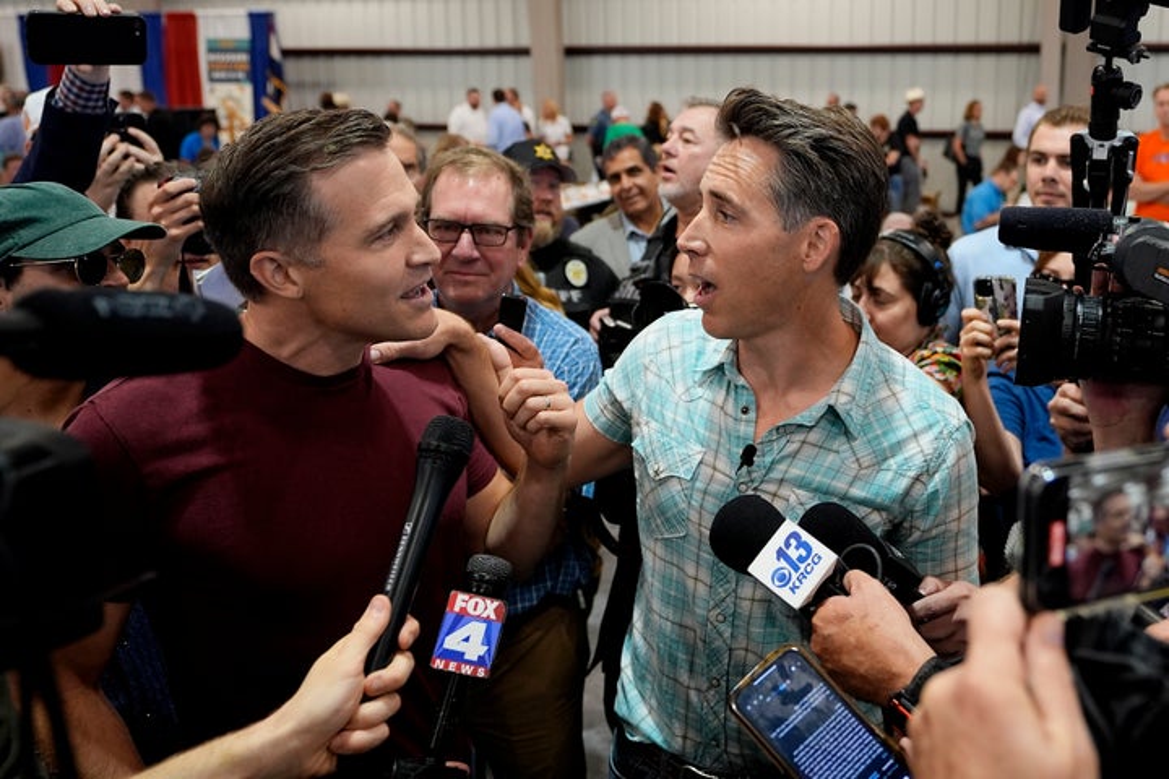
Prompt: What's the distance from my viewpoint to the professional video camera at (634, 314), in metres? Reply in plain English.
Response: The professional video camera at (634, 314) lies at roughly 2.46 m from the camera.

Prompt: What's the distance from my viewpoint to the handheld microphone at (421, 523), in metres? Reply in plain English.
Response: The handheld microphone at (421, 523) lies at roughly 1.65 m from the camera.

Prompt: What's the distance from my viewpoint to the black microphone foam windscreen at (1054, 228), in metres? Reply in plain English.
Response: The black microphone foam windscreen at (1054, 228) lies at roughly 1.84 m from the camera.

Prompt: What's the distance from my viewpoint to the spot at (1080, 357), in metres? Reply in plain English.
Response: The spot at (1080, 357) lies at roughly 1.80 m from the camera.

